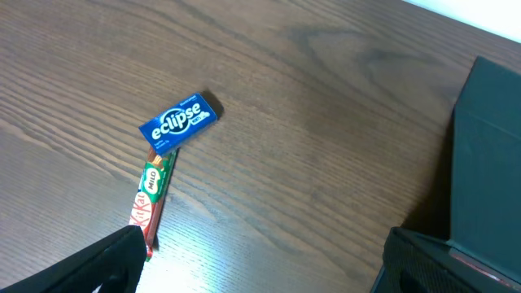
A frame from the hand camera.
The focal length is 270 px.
- Is the green-and-red KitKat Milo bar closer to the right or left edge of the photo?
[a] right [b] left
- [b]
- For the quickest grab of the green-and-red KitKat Milo bar, should the gripper parked at the right or left edge of the picture be used?
[a] left [b] right
- [a]
